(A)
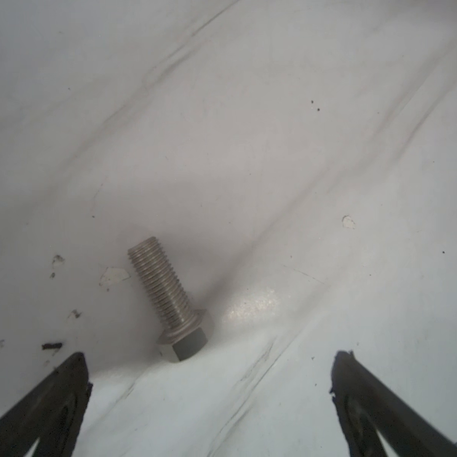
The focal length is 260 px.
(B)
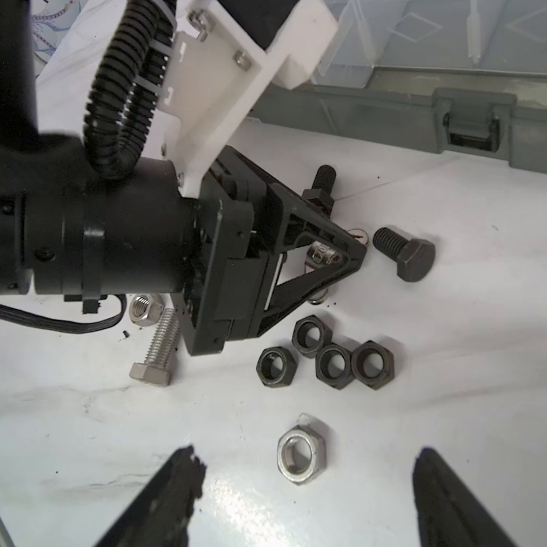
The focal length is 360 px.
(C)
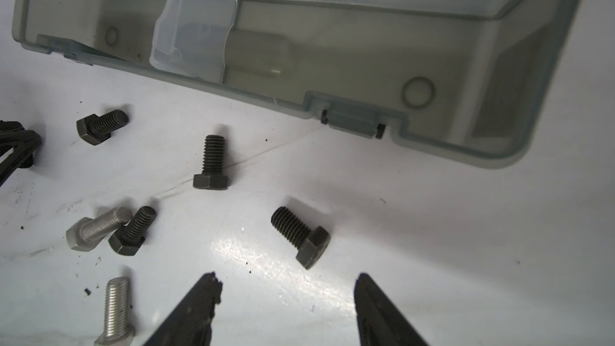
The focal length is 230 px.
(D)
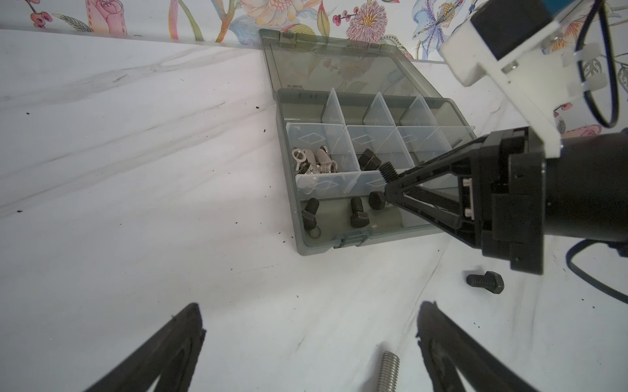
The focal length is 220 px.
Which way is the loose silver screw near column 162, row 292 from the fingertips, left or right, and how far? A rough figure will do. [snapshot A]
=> left 0.02 m
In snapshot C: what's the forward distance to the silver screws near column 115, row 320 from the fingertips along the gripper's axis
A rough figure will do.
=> approximately 0.05 m
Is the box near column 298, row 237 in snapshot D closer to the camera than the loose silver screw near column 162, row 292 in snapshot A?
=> no
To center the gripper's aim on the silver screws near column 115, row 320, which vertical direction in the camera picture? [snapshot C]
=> down
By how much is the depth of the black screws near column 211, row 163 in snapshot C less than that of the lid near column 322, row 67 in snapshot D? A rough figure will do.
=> 0.26 m
